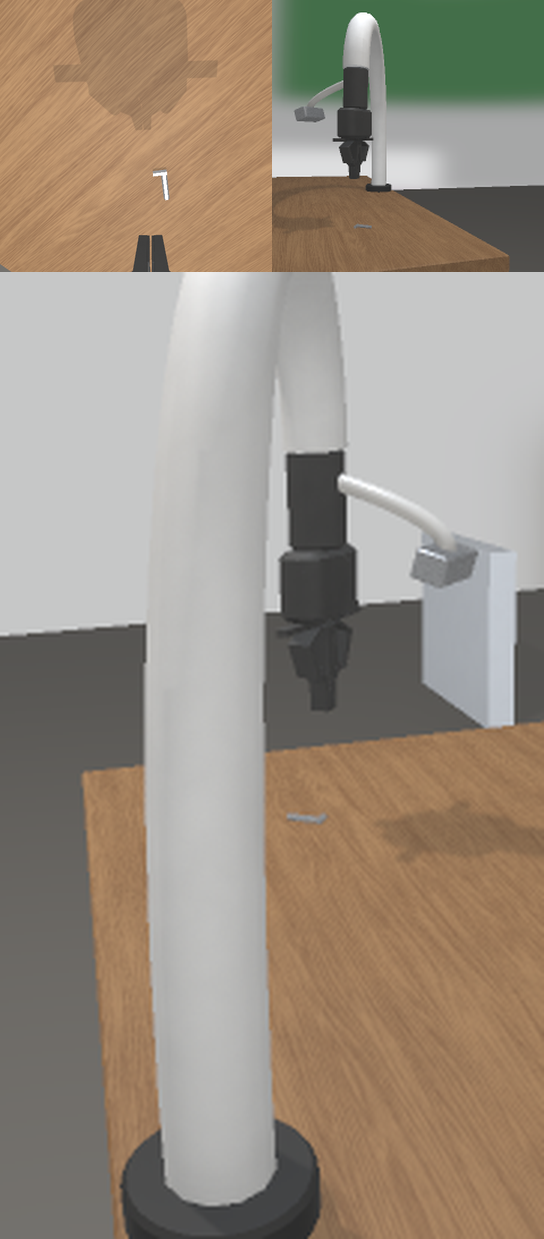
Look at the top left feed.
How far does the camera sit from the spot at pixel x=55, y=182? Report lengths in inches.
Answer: 9.3 in, roughly.
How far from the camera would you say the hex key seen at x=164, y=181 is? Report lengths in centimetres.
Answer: Roughly 22.8 cm from the viewpoint.
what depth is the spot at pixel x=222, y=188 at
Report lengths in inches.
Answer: Approximately 9.3 in.
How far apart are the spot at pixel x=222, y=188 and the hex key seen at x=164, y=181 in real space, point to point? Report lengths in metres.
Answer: 0.063 m
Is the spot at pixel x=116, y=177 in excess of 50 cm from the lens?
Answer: no
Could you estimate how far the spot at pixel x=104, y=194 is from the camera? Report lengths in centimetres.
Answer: That's 24.0 cm.
